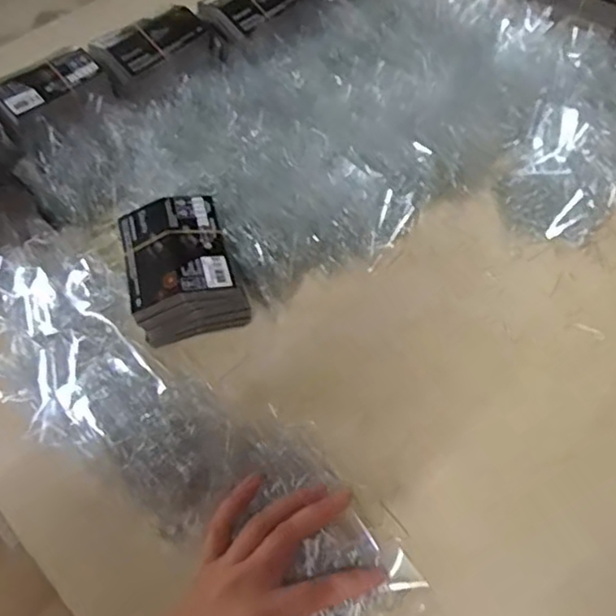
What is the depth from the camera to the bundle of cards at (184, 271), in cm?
51.3
